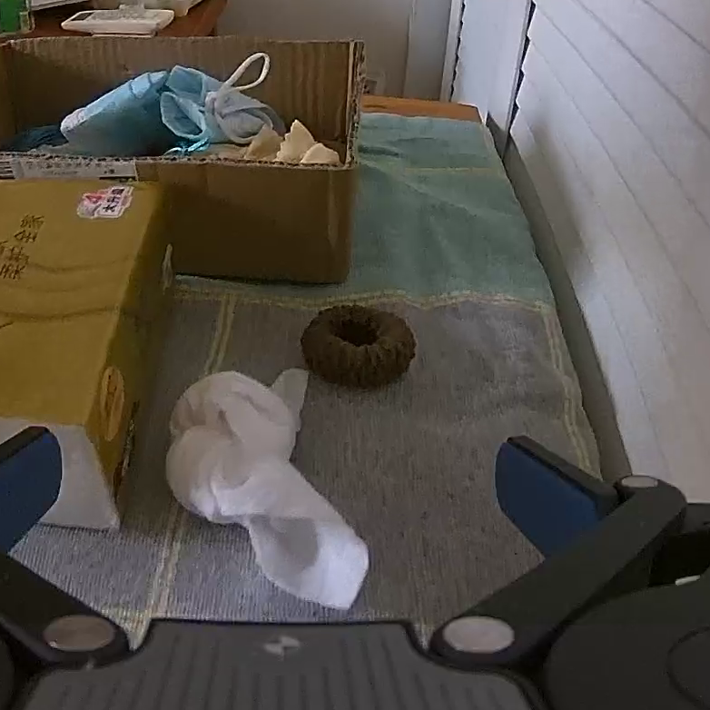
How far back from the lens is the white cloth near (231, 427)? Tell me briefly.
Approximately 21.1 centimeters.
What's the minimum gripper opening that fits around the brown scrunchie near (351, 345)? Tell me briefly.
4.3 centimeters wide.
please estimate depth for the cardboard box near (266, 221)
Tell me briefly.
I'd estimate 28.7 centimeters.
